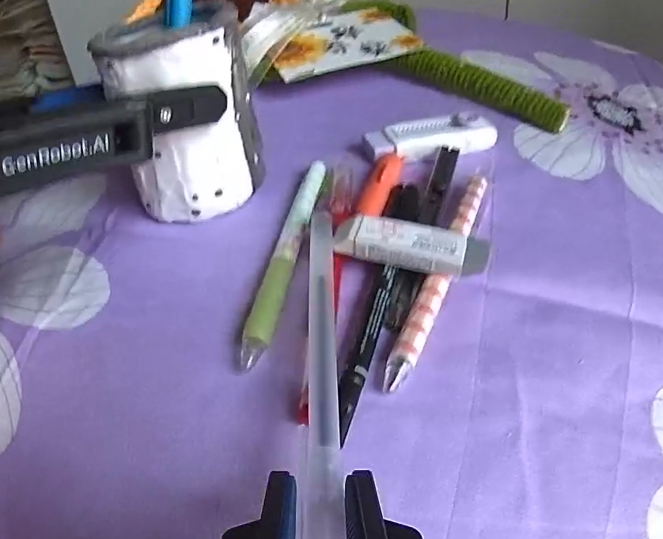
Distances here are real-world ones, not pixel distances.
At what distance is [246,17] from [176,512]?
386 millimetres

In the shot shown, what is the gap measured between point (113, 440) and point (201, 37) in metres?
0.16

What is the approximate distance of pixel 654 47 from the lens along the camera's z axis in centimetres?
58.7

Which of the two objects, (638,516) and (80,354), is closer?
(638,516)

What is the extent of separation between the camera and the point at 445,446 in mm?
153

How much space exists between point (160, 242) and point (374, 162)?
0.392ft

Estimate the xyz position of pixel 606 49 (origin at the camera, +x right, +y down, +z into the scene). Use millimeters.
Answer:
(295, -254, 435)

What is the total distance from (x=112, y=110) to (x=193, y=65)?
0.212 feet

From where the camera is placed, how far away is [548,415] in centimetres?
15.7

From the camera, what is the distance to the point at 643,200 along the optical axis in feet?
0.81

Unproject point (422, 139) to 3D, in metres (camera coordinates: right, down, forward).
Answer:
(0.050, -0.073, 0.263)

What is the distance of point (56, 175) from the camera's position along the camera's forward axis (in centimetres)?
12.7

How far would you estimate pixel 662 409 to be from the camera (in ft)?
0.50

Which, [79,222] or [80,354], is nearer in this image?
[80,354]

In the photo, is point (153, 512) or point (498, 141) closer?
point (153, 512)

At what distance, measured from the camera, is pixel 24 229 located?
257 millimetres

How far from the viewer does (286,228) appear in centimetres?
22.3
